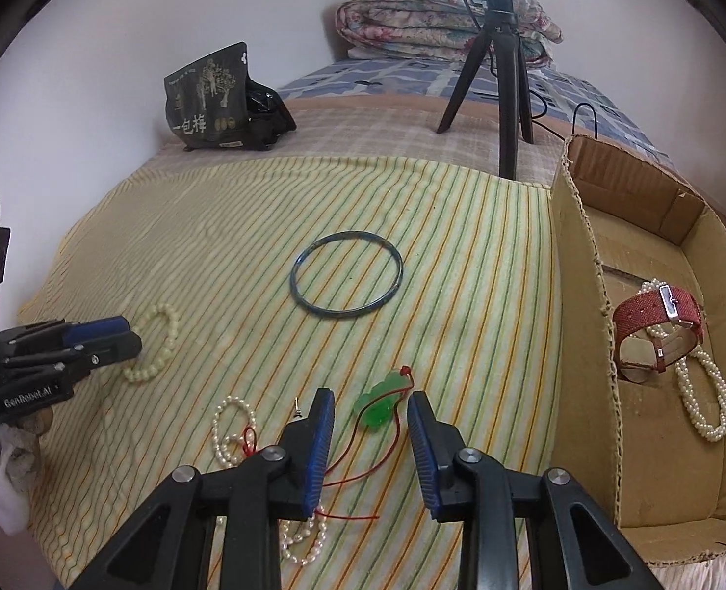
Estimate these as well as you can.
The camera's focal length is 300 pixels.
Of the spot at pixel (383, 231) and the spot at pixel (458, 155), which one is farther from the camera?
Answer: spot at pixel (458, 155)
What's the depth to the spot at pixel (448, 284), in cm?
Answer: 17.0
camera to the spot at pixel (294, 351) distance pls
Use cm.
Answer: 15.6
